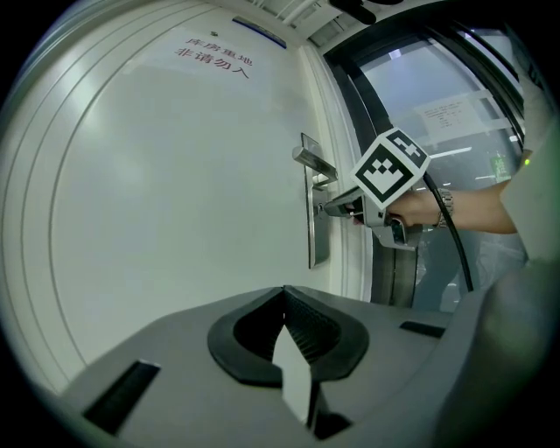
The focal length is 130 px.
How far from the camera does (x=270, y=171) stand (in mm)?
233

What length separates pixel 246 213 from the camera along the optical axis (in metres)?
0.20

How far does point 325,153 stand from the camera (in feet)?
1.12

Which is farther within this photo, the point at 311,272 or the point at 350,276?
the point at 350,276

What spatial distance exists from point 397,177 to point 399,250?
0.58 meters

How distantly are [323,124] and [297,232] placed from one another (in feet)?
1.16

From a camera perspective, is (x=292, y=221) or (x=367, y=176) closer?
(x=367, y=176)

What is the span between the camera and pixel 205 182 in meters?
0.16

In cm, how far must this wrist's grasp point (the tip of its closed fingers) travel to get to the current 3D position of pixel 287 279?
13.7

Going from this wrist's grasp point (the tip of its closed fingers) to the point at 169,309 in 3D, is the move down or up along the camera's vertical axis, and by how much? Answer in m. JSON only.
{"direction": "down", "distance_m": 0.055}

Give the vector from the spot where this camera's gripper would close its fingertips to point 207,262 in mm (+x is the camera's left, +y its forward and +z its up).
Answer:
(103, 48, 1)

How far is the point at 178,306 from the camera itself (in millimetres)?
125

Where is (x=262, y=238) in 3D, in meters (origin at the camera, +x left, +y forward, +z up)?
(0.028, 0.213, -0.026)

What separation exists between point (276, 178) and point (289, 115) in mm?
193

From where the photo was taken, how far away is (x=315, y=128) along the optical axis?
0.34 metres

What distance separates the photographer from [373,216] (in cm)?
15.9

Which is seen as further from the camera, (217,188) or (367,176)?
(217,188)

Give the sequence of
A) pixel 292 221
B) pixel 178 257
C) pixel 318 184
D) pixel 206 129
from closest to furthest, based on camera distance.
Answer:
1. pixel 178 257
2. pixel 206 129
3. pixel 292 221
4. pixel 318 184

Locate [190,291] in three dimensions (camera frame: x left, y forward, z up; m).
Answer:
(0.115, 0.139, -0.089)

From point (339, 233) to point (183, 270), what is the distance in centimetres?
32.4

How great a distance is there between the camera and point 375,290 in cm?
45.1

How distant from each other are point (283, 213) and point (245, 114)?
0.680 ft

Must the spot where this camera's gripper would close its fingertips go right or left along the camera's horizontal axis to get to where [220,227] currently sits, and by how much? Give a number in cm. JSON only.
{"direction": "left", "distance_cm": 9.0}

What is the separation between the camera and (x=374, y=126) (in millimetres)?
539

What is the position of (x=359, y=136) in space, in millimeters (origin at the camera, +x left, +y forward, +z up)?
(-389, 525, 424)

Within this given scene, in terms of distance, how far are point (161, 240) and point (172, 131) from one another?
0.15 m

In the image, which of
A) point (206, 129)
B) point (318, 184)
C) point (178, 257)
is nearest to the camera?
point (178, 257)
